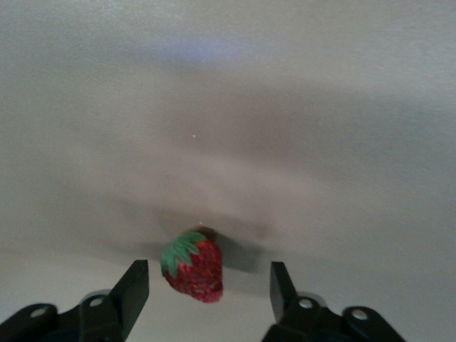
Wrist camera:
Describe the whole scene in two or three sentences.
A red strawberry with a green leafy top, possibly a toy, sits on a plain, pale, slightly shiny surface. Two black gripper fingers with visible screws reach in from the bottom edge, one on either side of it. Soft shadows and a faint bluish glare show on the surface.

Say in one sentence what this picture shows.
The picture shows a strawberry on a pale surface between the two black fingers of a gripper.

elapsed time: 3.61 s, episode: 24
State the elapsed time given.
3.61 s

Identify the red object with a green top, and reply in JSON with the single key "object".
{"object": "strawberry"}

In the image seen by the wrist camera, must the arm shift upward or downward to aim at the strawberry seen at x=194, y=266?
Up.

